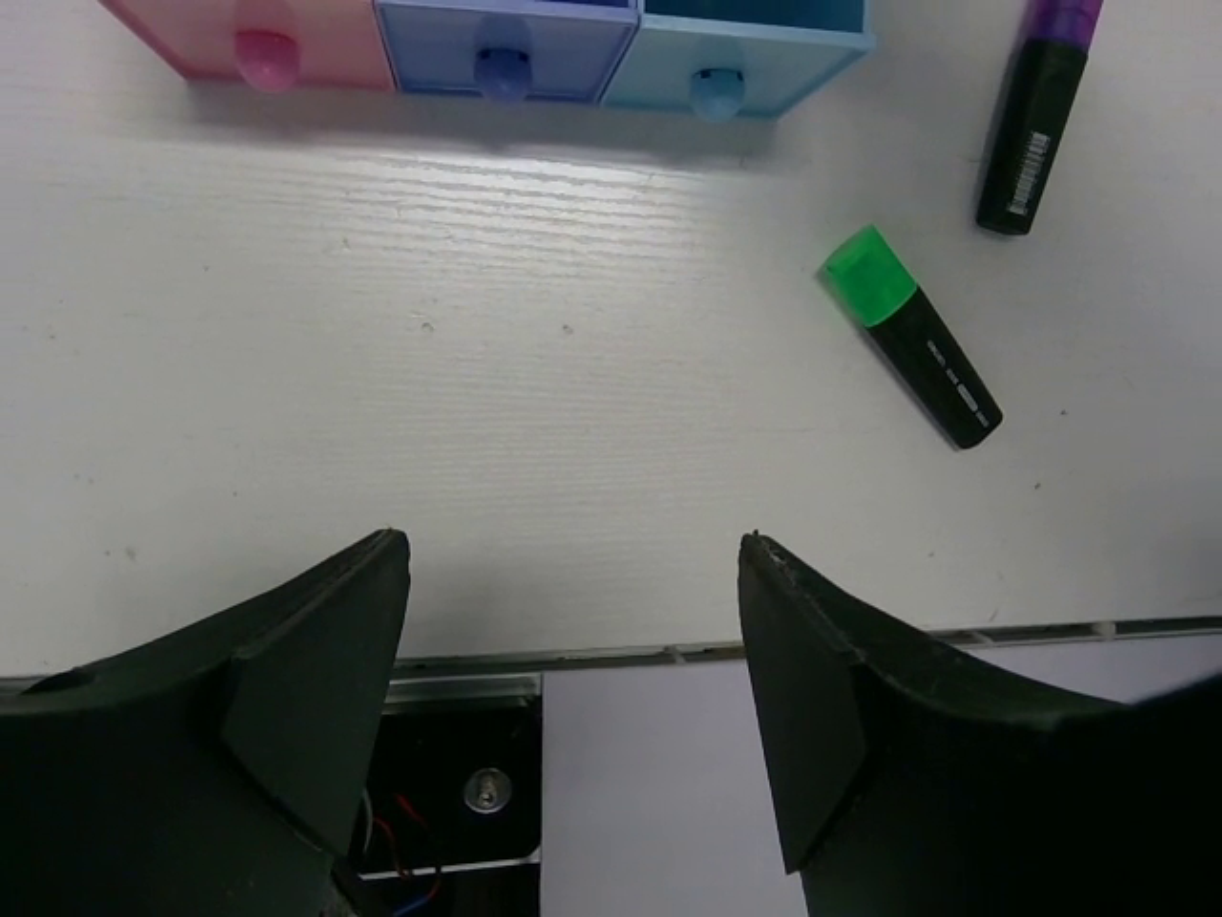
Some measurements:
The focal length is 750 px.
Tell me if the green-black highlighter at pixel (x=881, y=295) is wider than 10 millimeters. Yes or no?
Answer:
yes
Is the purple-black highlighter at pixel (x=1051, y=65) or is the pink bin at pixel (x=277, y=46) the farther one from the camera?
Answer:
I think the purple-black highlighter.
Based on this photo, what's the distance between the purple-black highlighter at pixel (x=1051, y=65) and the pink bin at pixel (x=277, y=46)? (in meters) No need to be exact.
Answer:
About 0.29 meters, straight-line.
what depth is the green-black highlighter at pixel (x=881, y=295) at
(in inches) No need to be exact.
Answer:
Roughly 12 inches from the viewpoint.
